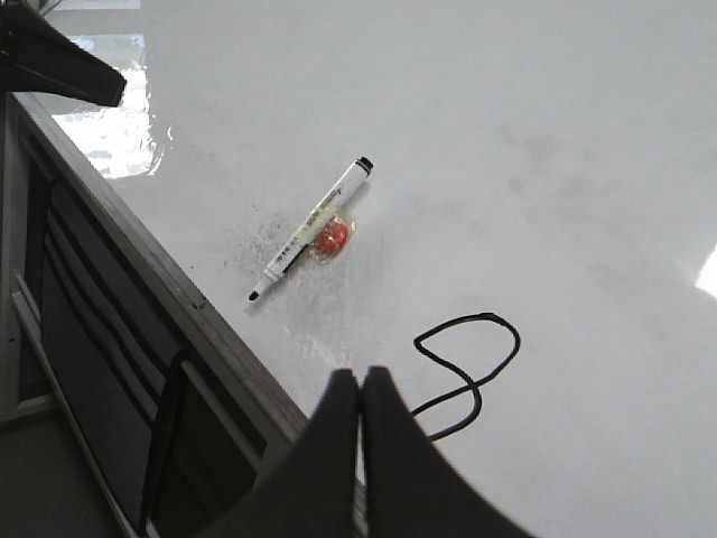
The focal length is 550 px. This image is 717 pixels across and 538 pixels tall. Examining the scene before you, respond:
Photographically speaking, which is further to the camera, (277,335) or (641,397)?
(277,335)

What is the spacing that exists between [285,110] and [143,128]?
0.585ft

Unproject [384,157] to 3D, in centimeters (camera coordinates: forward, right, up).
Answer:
(44.6, 1.8, 8.1)

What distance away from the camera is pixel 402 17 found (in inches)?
20.06

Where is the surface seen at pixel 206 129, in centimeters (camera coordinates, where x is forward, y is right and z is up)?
(55.3, -15.7, 12.8)

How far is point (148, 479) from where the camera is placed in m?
0.647

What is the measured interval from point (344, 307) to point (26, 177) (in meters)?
0.785

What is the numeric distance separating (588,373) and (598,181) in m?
0.130

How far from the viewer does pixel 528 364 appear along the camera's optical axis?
328 mm

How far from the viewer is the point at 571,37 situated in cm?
42.1

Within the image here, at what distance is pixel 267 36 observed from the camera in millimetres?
583

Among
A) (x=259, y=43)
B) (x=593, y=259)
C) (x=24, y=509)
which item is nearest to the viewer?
(x=593, y=259)

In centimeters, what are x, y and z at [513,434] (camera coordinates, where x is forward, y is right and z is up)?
(31.4, 8.6, -10.1)

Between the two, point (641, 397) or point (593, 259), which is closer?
point (641, 397)

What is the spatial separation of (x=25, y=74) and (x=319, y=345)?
0.254 m

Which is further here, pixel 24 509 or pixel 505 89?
pixel 24 509

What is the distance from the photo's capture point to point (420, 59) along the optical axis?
1.566 feet

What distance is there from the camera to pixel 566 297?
0.338 meters

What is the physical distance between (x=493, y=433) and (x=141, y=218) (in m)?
0.381

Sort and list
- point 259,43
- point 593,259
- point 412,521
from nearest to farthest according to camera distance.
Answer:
1. point 412,521
2. point 593,259
3. point 259,43

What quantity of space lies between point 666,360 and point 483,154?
7.36 inches

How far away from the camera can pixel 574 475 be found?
0.961 ft

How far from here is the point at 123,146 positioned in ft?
1.947
